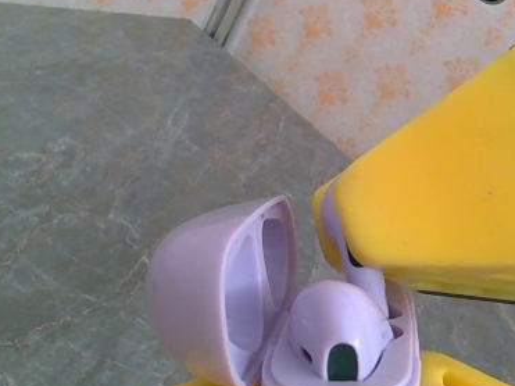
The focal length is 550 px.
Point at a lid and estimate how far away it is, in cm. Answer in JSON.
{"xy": [222, 270], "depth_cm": 6.4}
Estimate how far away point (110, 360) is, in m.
0.31
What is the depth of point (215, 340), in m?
0.06
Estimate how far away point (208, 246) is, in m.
0.07
